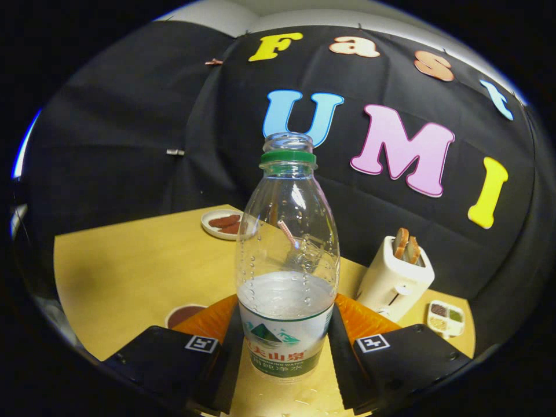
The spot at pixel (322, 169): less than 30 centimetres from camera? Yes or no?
no
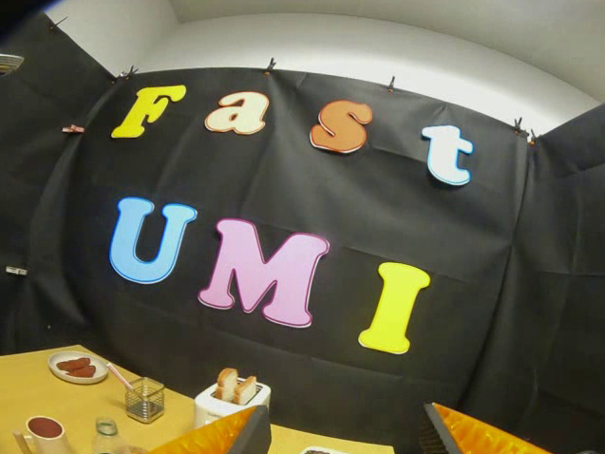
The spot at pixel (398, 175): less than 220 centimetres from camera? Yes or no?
yes
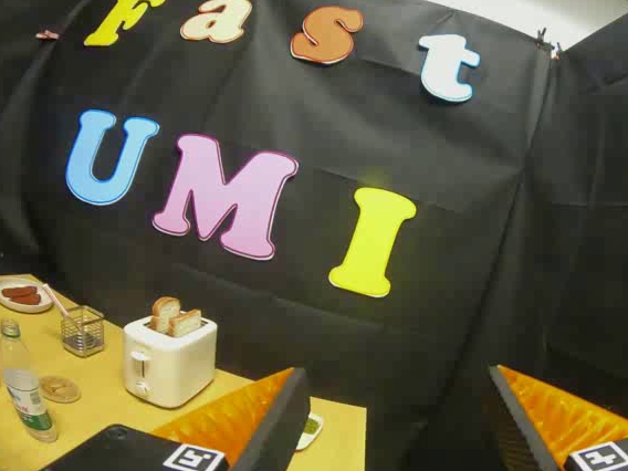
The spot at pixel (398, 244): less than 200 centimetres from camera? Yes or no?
yes
